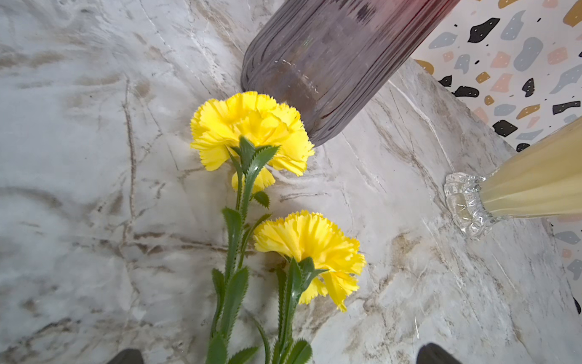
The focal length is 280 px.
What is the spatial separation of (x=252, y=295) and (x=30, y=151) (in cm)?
14.6

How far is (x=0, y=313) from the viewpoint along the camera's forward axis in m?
0.12

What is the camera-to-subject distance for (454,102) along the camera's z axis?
0.52 metres

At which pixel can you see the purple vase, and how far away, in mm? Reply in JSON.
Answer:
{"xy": [353, 24], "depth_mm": 179}

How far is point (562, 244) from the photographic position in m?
0.62

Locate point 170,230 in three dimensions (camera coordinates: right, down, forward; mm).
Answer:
(-74, 28, 168)

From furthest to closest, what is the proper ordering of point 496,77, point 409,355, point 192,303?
point 496,77
point 409,355
point 192,303

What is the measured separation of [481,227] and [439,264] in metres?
0.10

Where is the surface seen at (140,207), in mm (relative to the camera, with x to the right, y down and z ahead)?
(-89, 15, 163)

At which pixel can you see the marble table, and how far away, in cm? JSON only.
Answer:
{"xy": [12, 155], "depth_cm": 13.8}

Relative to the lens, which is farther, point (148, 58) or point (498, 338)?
point (498, 338)

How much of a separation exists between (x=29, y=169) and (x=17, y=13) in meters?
0.09

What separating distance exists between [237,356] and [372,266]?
0.492ft

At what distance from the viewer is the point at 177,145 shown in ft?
0.63

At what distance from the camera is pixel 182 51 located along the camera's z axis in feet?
0.73

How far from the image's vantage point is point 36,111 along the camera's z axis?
151 mm

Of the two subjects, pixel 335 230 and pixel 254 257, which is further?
pixel 254 257

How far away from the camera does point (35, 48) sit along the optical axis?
6.39 inches

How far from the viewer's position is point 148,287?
0.15m
